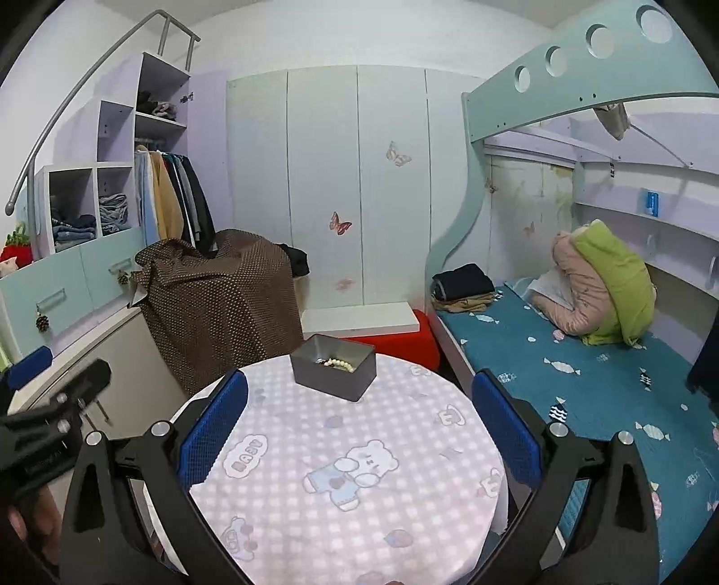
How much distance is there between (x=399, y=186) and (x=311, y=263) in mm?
663

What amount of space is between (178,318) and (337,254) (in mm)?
948

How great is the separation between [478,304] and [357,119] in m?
1.20

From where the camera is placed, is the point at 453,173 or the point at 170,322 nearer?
the point at 170,322

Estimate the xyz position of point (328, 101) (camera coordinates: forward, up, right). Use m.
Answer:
(1.266, 1.064, -0.172)

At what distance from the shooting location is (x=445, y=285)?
4.602ft

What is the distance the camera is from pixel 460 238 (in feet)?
5.04

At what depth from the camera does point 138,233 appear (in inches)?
34.47

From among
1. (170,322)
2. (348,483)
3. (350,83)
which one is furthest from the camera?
(350,83)

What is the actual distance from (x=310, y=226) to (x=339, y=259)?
25.2 cm

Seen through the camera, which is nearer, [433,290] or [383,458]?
[383,458]

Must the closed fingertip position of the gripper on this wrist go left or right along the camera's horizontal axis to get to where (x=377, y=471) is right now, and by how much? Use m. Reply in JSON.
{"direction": "right", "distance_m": 0.024}

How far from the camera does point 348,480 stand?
314mm

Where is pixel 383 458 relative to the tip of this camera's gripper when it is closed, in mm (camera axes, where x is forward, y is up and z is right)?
(217, -200, 34)

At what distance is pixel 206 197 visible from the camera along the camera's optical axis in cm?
133.7

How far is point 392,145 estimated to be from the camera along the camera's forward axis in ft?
4.50

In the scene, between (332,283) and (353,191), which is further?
(332,283)

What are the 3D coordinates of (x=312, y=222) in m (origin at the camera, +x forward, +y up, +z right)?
(1.508, 0.393, -0.259)

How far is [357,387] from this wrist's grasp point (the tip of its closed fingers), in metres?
0.35

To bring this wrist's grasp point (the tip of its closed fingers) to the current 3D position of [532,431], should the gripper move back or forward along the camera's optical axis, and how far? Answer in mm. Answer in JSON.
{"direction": "back", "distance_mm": 64}

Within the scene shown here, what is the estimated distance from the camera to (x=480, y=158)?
53.69 inches

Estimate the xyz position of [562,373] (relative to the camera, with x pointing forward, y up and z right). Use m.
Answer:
(0.823, -0.308, 0.781)

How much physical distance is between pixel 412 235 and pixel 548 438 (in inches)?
61.18

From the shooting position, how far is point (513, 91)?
30.65 inches

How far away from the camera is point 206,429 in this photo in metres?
0.07

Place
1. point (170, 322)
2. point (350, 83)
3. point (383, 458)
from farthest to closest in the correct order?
point (350, 83) → point (170, 322) → point (383, 458)

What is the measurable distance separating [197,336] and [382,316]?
95.3 centimetres
